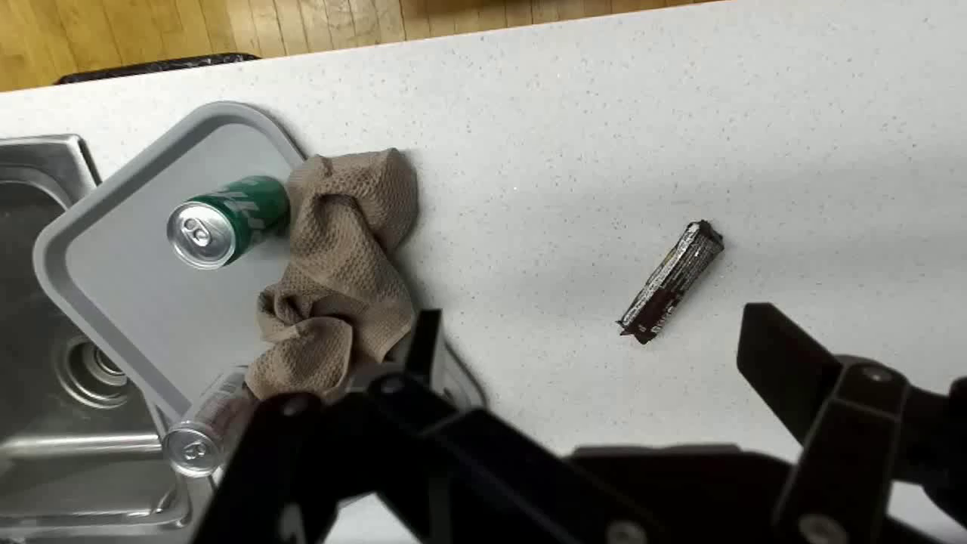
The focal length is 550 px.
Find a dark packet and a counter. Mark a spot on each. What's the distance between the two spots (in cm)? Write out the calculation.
Dark packet: at (670, 283), depth ≈ 49.4 cm
Counter: at (574, 150), depth ≈ 48.3 cm
Gap in the image plane ≈ 14.6 cm
Depth gap = 49.4 − 48.3 = 1.1 cm
Distance = √(gap in the image plane² + depth gap²) = √(14.6² + 1.1²) = 14.6 cm
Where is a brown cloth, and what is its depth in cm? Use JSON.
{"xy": [347, 248], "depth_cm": 46.2}
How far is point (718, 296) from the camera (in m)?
0.522
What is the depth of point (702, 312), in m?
0.529
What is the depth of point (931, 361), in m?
0.530
